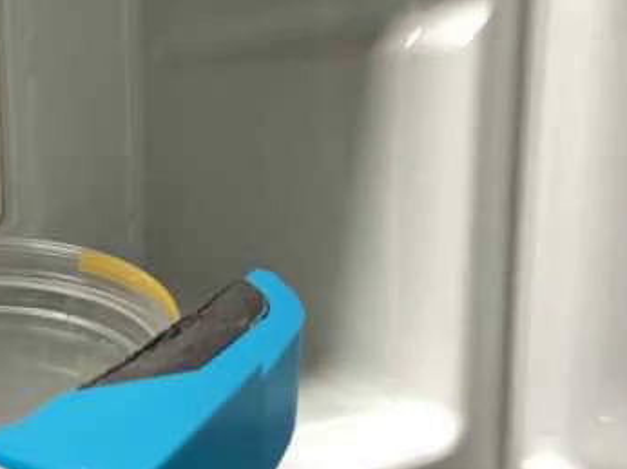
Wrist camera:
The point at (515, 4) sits 24.4 centimeters from the camera.
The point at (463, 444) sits 26.6 centimeters from the camera.
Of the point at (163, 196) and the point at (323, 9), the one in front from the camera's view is the point at (323, 9).
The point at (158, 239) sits 46.6 centimeters from the camera.
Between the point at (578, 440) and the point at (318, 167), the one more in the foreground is the point at (578, 440).
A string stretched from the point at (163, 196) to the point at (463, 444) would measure 24.6 centimeters.
